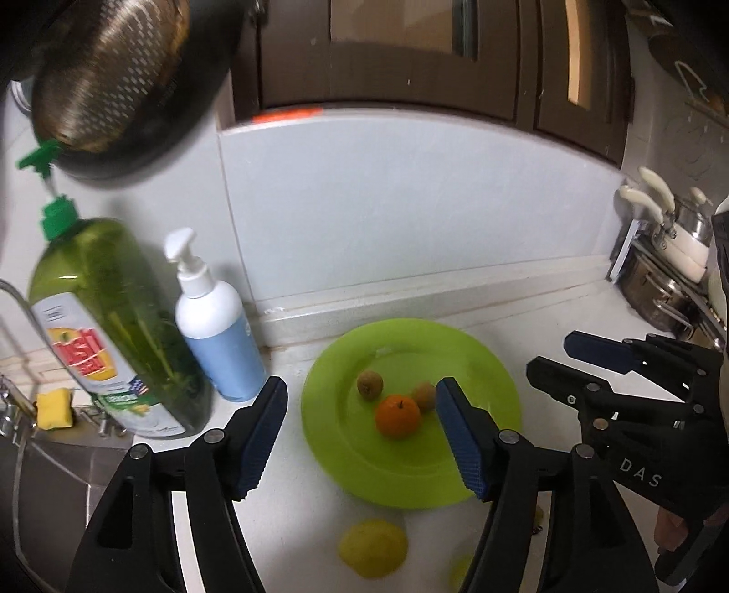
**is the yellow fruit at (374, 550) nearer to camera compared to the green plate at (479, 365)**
Yes.

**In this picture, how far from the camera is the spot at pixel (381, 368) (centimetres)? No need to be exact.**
Approximately 30 centimetres.

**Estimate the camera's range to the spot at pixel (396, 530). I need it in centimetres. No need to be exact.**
15 centimetres from the camera.

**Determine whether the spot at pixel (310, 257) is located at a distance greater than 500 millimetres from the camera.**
No.

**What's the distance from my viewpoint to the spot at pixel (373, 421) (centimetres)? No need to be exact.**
Somewhere near 25 centimetres.

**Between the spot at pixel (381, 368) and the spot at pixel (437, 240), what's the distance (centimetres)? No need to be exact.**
16 centimetres

